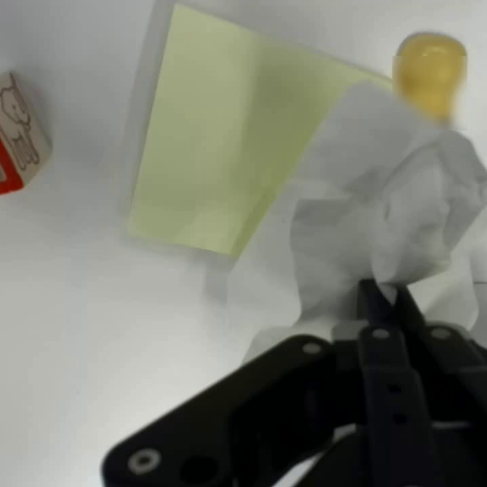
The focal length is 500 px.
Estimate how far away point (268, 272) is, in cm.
16.4
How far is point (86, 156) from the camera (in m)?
0.171
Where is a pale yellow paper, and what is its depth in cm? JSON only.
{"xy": [252, 88], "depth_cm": 16.2}
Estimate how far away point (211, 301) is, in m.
0.209
